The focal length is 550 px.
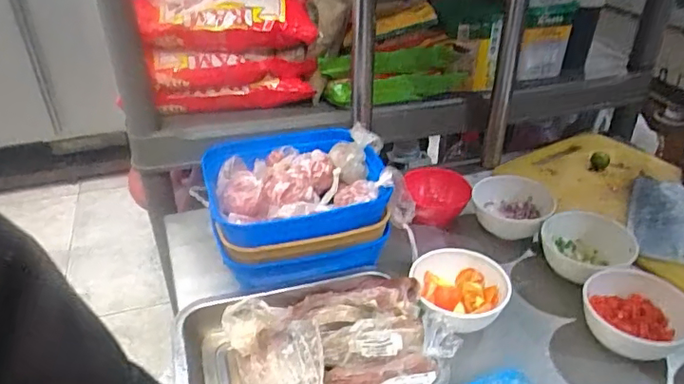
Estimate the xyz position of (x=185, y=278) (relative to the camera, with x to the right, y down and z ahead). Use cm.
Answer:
(-19.9, 10.9, 70.2)

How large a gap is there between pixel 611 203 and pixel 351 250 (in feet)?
1.338

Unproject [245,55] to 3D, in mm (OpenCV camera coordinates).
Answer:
(-137, -194, 785)

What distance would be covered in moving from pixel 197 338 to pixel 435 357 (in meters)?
0.254

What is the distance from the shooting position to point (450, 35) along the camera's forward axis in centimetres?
82.2

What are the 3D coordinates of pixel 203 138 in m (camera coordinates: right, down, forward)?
(-0.193, -0.075, 0.772)

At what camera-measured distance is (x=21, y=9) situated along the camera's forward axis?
207.8 cm

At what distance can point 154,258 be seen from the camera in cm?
195.3

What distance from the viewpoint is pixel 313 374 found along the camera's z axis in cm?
51.4

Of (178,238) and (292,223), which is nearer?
(292,223)

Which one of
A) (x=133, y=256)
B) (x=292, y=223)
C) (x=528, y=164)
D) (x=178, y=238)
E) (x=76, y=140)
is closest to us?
(x=292, y=223)

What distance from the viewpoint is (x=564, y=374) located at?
0.568 meters

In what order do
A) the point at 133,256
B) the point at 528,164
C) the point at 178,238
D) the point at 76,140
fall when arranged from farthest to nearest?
the point at 76,140
the point at 133,256
the point at 528,164
the point at 178,238

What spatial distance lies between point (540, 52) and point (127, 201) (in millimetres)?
1773

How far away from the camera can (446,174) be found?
78.8cm

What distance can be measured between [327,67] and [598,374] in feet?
1.721

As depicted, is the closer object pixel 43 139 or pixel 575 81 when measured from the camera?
pixel 575 81

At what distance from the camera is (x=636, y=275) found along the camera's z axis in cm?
62.2

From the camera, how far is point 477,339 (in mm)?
595

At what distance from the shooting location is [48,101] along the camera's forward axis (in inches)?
89.75

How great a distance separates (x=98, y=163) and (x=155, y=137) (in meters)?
1.753

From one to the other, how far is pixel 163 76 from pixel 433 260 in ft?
1.493
